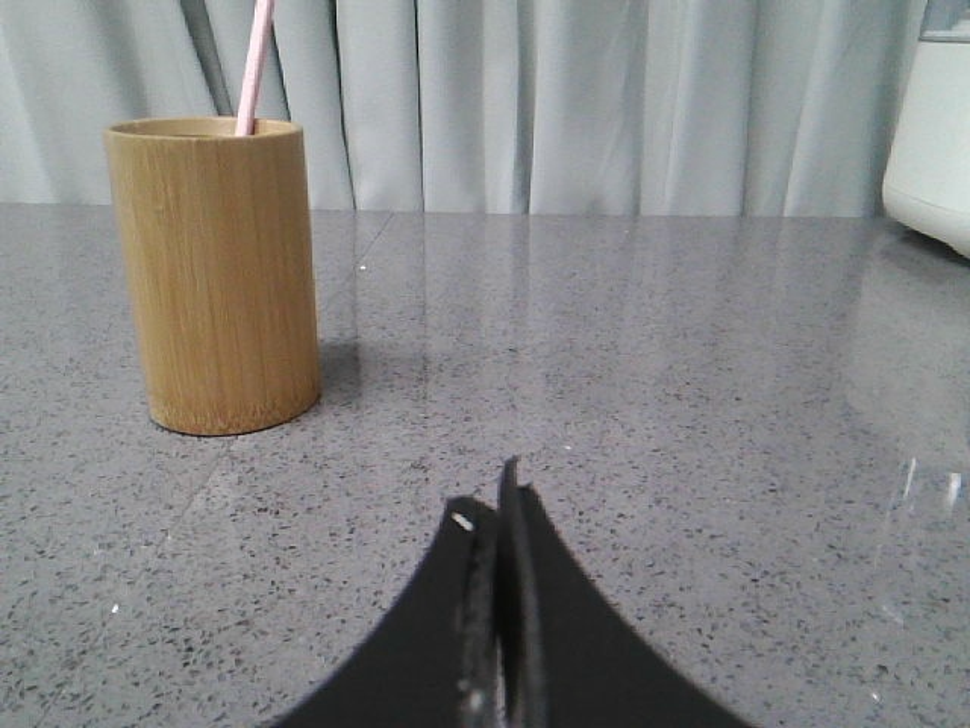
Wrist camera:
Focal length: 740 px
What is the distance between the camera and the thin salmon-pink chopstick (cm)? Number only.
=> 35.7
What is the true length of the bamboo holder, not its size in pixels (cm)? Number only.
=> 15.0
What's the depth to the bamboo holder (cm)? Number only.
=> 29.8
